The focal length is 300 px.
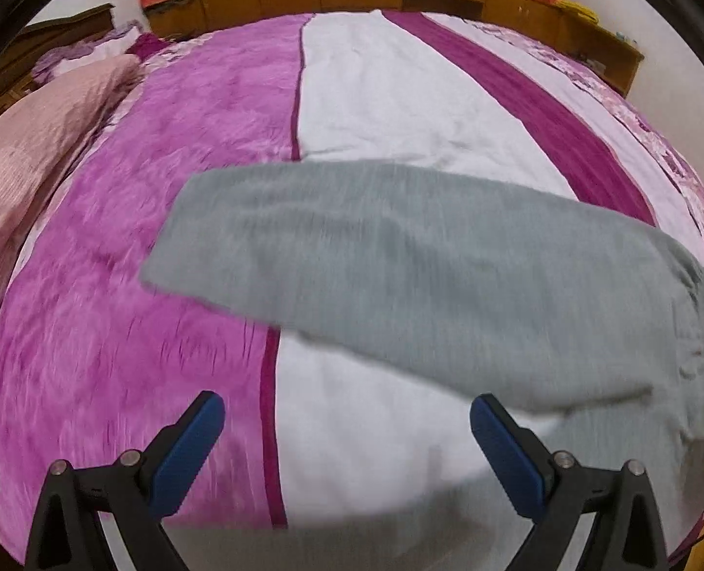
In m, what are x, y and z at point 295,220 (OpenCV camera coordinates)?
(-0.043, -0.050, 0.223)

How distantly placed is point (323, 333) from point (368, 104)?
28.6 centimetres

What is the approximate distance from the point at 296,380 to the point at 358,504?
7.6 cm

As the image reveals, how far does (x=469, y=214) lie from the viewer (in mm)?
220

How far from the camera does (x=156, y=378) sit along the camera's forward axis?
15.6 cm

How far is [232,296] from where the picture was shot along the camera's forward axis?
0.189 meters

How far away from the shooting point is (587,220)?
21.8cm

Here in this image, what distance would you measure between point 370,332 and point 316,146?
0.198 meters

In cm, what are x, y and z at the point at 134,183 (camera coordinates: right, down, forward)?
(-25.4, -12.6, 26.9)

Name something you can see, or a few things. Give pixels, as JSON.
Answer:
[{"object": "pillow", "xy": [22, 171]}]

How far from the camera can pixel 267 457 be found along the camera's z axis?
0.132 m

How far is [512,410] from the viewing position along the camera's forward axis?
5.53 inches

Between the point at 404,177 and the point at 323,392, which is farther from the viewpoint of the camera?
the point at 404,177

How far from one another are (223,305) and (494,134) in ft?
1.069

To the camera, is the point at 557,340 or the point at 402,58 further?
the point at 402,58

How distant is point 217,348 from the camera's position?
0.555 feet

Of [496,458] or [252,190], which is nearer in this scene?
[496,458]

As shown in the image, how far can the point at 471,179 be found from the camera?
0.241 meters
